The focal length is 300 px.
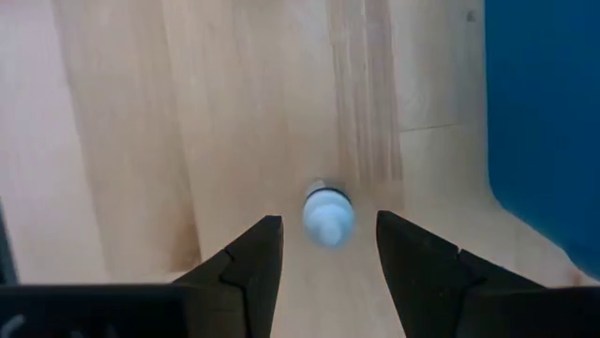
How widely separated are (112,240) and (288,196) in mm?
86

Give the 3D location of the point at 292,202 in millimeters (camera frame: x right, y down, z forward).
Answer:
(-4, 14, 136)

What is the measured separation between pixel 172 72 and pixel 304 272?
107 millimetres

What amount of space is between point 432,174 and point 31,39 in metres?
0.186

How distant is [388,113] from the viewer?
0.130m

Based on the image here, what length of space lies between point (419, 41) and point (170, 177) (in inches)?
4.85

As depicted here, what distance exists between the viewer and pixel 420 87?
128 millimetres

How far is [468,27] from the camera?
0.408 feet

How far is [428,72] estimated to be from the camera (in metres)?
0.127

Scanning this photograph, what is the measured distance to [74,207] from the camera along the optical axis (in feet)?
0.464

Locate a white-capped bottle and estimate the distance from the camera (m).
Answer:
[328, 216], 0.112 m

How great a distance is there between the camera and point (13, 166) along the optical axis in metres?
0.141

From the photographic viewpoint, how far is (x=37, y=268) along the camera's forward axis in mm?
146

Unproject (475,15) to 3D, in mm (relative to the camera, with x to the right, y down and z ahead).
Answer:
(72, -64, 124)

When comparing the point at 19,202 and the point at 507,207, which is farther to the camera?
the point at 19,202

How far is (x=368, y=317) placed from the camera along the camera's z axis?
141mm
